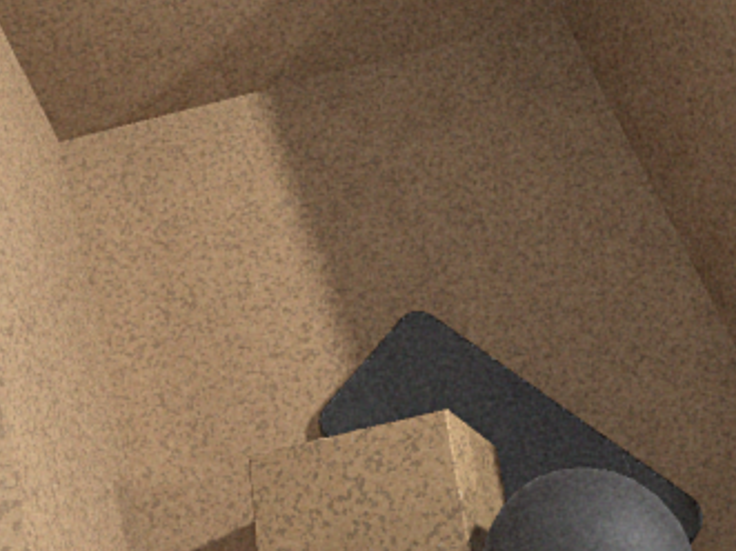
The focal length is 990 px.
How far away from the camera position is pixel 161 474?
428mm

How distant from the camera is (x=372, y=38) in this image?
513 mm

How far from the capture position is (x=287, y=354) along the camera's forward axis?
0.45 m

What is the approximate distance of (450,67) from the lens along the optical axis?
1.729 feet

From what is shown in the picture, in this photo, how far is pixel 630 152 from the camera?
0.50m
